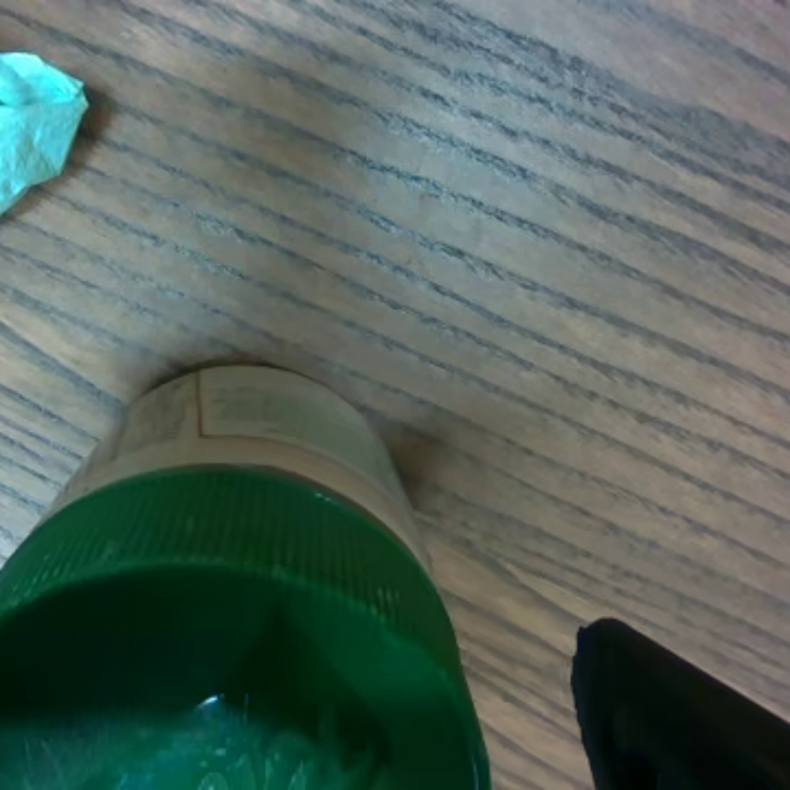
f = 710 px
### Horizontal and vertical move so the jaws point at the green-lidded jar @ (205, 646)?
0.3 in left / 0.9 in up

